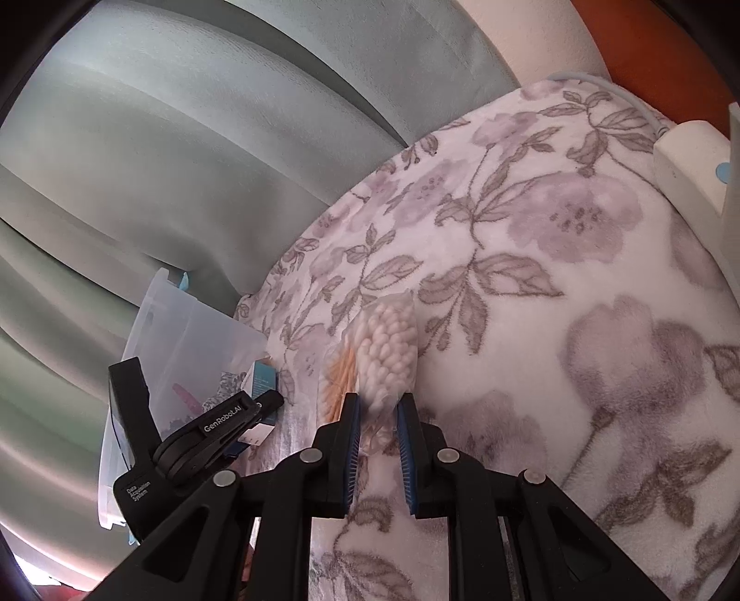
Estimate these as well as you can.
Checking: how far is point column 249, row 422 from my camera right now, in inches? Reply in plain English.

Relative to the camera, point column 249, row 422 sits at a depth of 7.6 in.

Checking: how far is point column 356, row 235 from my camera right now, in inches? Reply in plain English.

Relative to the camera, point column 356, row 235 sits at a depth of 10.6 in.

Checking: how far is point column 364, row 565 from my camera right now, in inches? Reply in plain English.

Relative to the camera, point column 364, row 565 sits at a depth of 4.5 in.

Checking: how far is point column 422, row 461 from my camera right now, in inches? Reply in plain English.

Relative to the camera, point column 422, row 461 sits at a depth of 3.0 in.

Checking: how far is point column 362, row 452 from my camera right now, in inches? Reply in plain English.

Relative to the camera, point column 362, row 452 sits at a depth of 5.7 in.

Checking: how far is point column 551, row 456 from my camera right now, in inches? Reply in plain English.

Relative to the camera, point column 551, row 456 sits at a depth of 3.2 in.

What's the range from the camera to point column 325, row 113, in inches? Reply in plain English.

The estimated depth of point column 325, row 113 from the camera is 7.7 in.

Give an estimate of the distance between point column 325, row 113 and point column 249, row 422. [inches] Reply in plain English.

The distance from point column 325, row 113 to point column 249, row 422 is 10.4 in.

